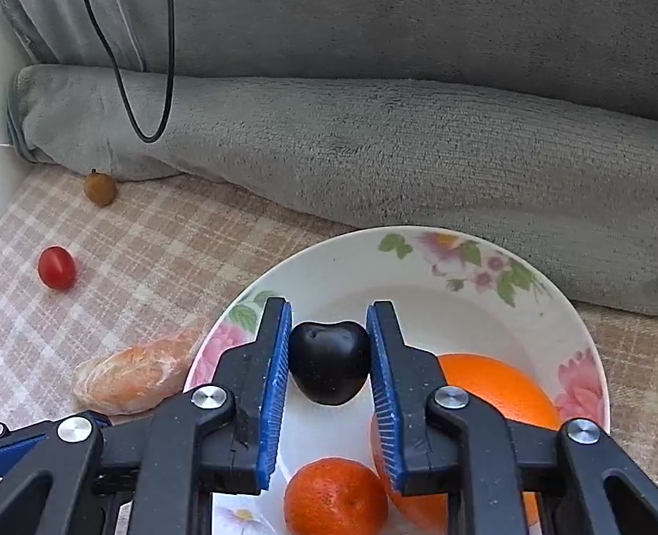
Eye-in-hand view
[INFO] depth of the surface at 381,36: 19.0 centimetres
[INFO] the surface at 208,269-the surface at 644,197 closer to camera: the surface at 644,197
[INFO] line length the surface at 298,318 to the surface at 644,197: 16.9 centimetres
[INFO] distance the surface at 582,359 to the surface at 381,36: 17.1 centimetres
